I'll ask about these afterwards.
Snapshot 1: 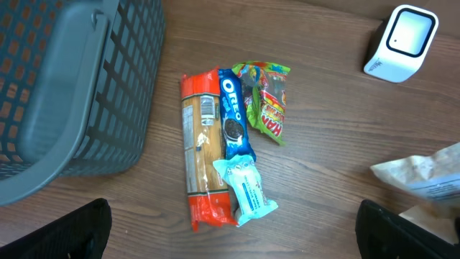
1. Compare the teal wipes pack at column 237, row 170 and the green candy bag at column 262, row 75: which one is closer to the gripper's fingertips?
The teal wipes pack
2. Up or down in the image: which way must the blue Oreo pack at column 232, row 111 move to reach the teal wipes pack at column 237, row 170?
Down
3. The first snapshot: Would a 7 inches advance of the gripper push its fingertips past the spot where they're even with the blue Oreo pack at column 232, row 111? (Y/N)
N
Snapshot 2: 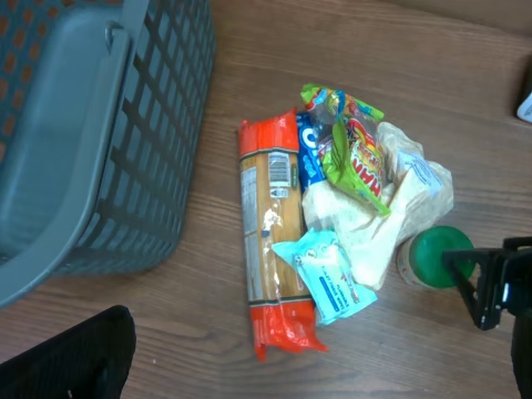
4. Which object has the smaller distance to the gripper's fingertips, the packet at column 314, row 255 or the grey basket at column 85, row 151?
The grey basket
